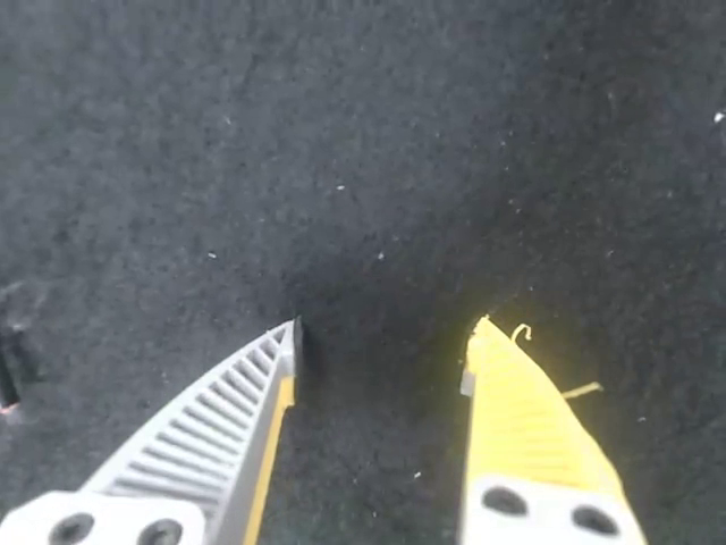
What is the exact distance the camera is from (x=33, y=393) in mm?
117

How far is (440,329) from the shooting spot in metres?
0.123

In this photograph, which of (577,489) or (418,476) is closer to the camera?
(577,489)

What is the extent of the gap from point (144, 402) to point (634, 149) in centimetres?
12.6

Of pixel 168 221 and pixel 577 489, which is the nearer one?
pixel 577 489

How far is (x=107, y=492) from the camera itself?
7.7cm

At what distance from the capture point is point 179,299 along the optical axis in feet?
0.377

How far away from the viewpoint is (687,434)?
0.446 feet

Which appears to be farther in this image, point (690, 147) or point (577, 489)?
point (690, 147)

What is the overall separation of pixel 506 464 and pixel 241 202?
73 millimetres

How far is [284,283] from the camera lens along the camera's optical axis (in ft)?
0.382

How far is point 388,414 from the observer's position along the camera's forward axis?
12.6 centimetres

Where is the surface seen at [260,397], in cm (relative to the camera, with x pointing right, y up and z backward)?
(-1.7, -2.5, -9.7)

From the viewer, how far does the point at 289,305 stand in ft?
0.386

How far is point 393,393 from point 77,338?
0.073 m

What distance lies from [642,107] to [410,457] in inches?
3.87

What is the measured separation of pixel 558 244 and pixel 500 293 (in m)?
0.017

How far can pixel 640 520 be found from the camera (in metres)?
0.140

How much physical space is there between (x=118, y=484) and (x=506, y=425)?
64mm

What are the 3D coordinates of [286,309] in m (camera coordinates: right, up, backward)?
(-0.015, -0.010, -0.118)

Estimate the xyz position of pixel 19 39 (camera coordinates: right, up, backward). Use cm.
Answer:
(-6.5, 4.4, -10.1)
